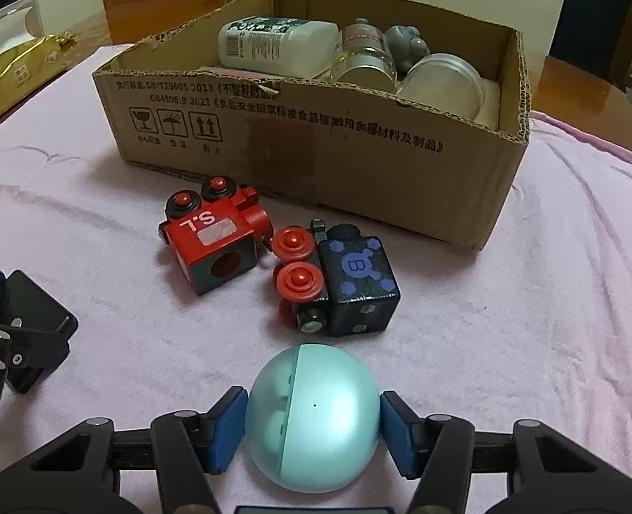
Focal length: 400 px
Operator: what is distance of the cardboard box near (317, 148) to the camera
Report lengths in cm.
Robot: 20.0cm
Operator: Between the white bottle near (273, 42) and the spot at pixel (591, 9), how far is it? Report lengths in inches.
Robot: 148.2in
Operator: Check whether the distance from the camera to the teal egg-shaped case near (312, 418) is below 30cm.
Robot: yep
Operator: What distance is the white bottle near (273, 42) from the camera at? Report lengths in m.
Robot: 0.282m
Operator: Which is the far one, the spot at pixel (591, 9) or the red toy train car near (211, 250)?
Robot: the spot at pixel (591, 9)
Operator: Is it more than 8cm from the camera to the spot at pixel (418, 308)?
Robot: yep
